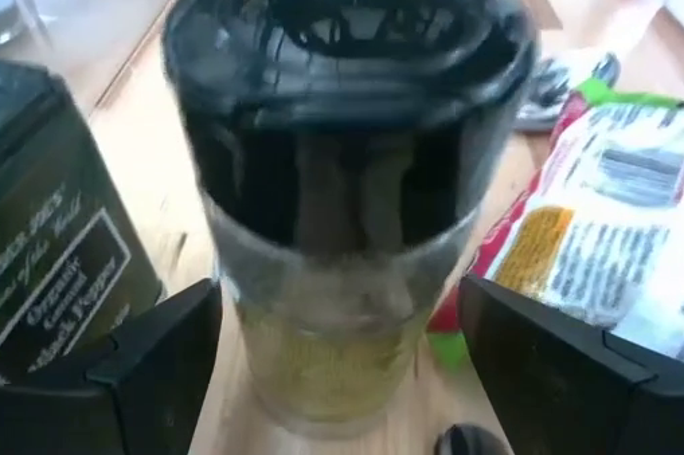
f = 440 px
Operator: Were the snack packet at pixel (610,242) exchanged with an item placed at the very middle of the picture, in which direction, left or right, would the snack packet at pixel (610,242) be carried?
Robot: left
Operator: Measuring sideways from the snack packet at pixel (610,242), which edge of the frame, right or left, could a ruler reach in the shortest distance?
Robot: right
